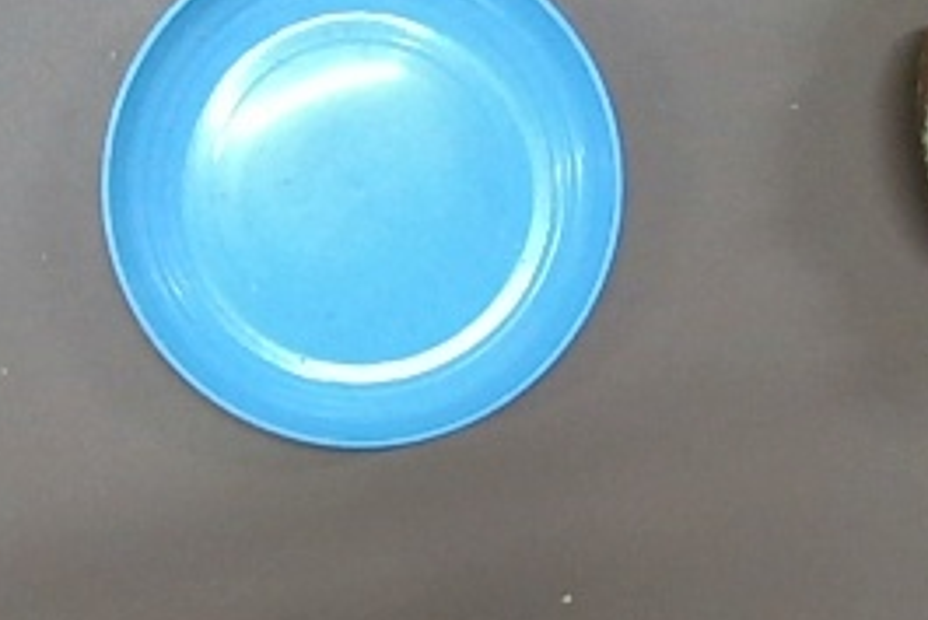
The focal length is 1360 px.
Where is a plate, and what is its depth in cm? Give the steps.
Position in the image: (362, 169)
Opposite edges: (177, 370), (546, 1)
Span in pixels = √((546 − 177)² + (370 − 1)²) = 522 px
Physical span ≈ 19.8 cm
Distance from the camera = focal length × physical span / span in pixels = 1360 × 19.8 / 522 = 51.6 cm
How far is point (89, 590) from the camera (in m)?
0.557
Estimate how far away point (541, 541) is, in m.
0.559
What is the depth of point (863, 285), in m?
0.550
